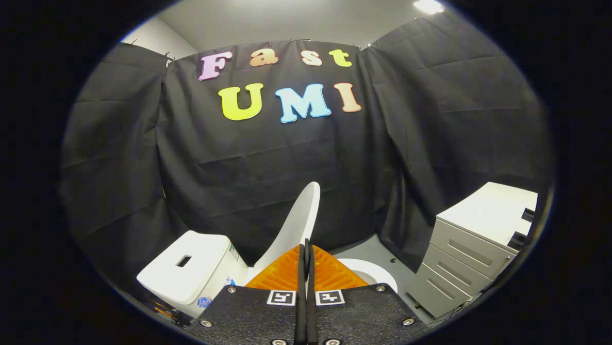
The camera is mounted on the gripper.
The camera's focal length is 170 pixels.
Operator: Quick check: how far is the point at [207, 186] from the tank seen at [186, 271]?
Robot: Looks like 31.4 inches.
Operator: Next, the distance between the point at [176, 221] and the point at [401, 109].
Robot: About 69.6 inches.
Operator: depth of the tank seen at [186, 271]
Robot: Around 10.0 inches.
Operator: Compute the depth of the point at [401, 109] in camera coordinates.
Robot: About 39.7 inches.
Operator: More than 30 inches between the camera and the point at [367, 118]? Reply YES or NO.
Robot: YES
